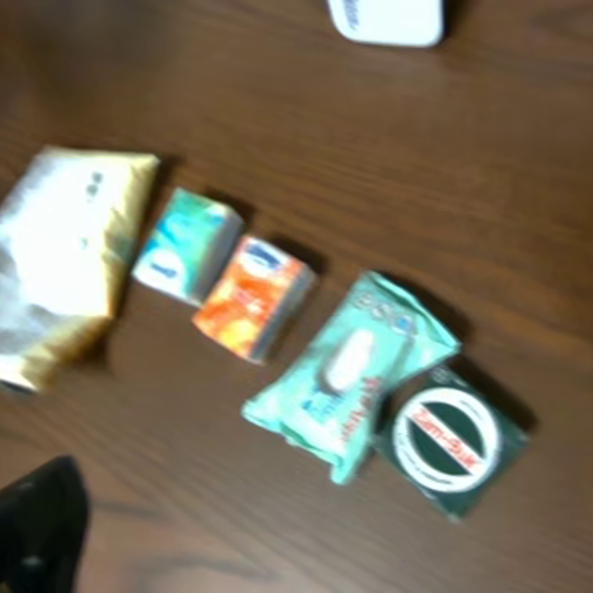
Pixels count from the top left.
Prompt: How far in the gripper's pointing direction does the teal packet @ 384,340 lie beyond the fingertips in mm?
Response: 203mm

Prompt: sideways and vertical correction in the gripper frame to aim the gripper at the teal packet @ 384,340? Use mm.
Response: Right by 24mm / down by 84mm

